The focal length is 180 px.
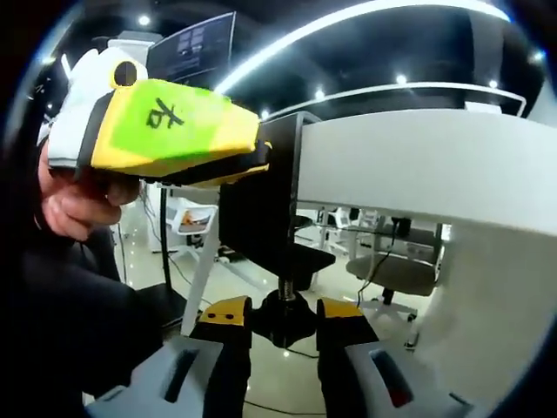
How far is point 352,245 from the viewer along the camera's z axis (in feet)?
3.287

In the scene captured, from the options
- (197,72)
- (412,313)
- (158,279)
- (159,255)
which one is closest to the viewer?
(197,72)

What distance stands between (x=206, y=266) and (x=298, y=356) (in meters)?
0.614

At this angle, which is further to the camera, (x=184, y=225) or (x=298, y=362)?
(x=184, y=225)

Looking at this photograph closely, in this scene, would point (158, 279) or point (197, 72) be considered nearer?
point (197, 72)

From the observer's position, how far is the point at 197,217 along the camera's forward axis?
1447 millimetres

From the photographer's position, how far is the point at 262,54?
70.84 inches

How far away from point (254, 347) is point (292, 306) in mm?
909

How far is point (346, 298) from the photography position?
1.295 meters

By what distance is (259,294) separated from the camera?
1.273 m

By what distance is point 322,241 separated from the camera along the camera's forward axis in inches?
49.15

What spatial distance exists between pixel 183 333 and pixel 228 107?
1.041 metres

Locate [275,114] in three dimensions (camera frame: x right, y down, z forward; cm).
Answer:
(-29.9, -238.0, 421.3)

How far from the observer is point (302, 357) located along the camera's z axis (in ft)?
2.196

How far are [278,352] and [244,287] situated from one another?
0.717 metres

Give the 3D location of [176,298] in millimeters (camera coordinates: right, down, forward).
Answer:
(-664, 537, 851)

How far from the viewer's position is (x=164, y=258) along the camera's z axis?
81.8 centimetres
